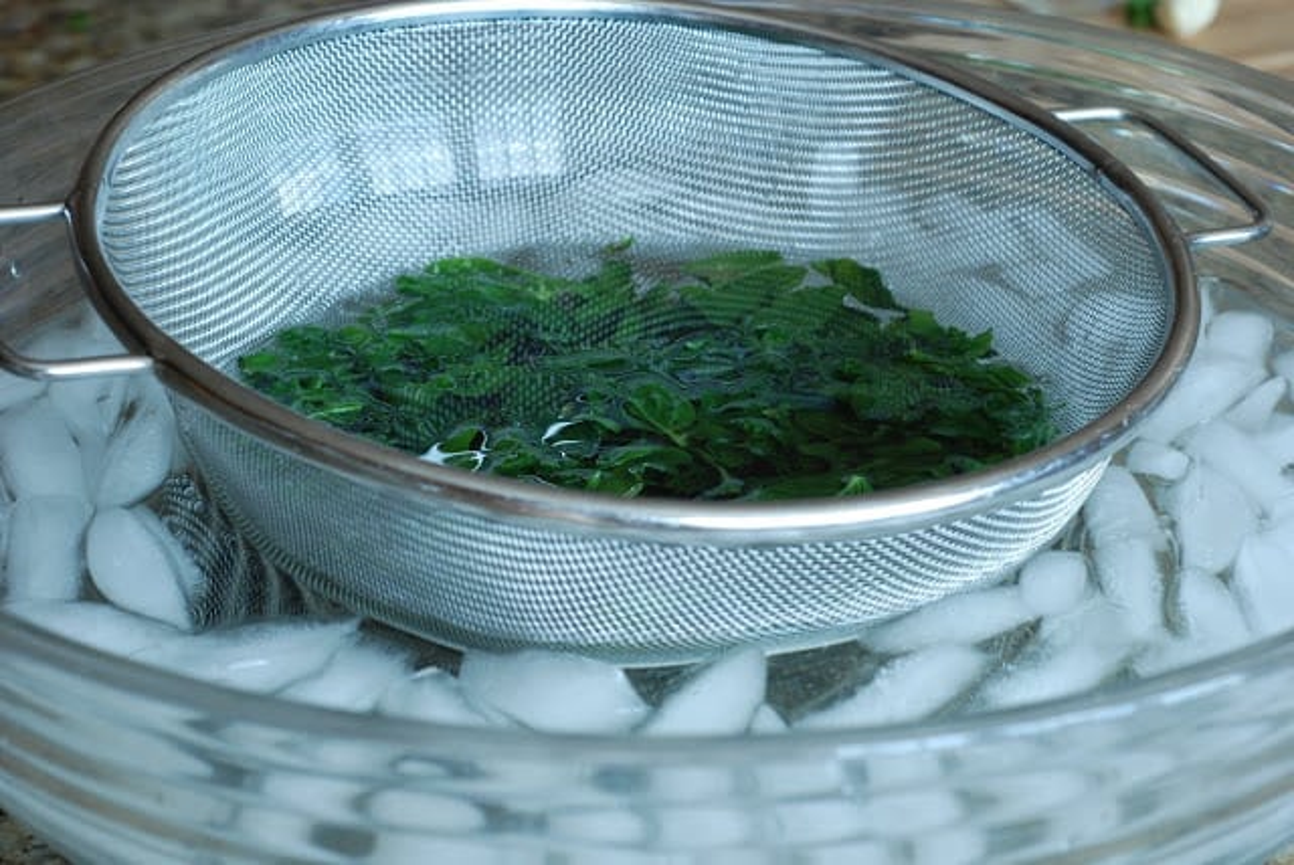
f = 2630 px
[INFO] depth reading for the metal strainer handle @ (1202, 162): 539 millimeters
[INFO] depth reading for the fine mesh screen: 611 millimeters
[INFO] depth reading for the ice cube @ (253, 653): 461 millimeters
